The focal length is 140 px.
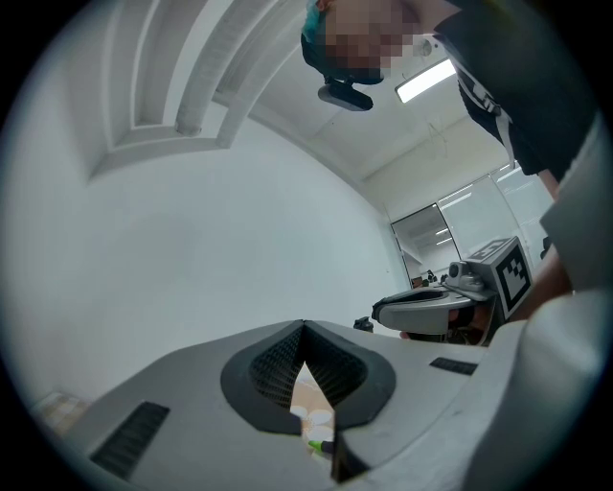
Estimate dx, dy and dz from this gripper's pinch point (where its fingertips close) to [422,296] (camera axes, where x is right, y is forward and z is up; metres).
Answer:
(0.153, 0.053, -0.018)

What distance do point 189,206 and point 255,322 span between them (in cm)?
50.1

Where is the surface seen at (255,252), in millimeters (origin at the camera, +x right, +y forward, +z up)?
(-216, 581, -31)

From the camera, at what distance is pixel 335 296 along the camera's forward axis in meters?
0.820

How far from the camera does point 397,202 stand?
2.435 meters

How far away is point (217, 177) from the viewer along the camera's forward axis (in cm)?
56.8

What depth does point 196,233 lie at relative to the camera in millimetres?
445

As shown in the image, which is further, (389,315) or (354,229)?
(354,229)

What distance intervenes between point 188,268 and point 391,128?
2.997 m

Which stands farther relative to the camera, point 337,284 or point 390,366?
point 337,284

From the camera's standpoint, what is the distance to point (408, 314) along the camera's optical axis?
12.2 centimetres

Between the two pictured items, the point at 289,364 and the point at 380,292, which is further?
the point at 380,292

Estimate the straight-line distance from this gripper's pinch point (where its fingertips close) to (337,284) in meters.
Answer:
0.809

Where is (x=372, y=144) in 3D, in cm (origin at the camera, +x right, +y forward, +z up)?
(112.9, 209.3, 176.0)

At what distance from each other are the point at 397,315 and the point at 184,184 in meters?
0.742

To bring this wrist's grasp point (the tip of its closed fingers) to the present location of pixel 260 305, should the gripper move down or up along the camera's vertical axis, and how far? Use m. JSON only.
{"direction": "down", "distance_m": 0.176}

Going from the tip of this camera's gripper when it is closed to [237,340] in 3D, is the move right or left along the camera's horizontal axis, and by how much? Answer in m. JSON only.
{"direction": "left", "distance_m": 0.047}

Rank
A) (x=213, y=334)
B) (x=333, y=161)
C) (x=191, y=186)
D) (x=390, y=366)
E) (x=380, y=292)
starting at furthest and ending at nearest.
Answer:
(x=333, y=161) > (x=380, y=292) > (x=191, y=186) > (x=213, y=334) > (x=390, y=366)

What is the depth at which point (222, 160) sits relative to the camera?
2.005 ft

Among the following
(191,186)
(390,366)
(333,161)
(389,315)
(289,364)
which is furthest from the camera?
(333,161)

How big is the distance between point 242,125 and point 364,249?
4.754 feet

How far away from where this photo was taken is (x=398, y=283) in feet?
5.877

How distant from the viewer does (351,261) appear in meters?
1.090

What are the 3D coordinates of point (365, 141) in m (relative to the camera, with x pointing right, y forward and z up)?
(0.984, 2.040, 1.758)

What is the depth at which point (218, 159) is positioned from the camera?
0.596 meters

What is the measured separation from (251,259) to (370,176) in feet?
10.412

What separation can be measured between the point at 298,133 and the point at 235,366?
2210 mm
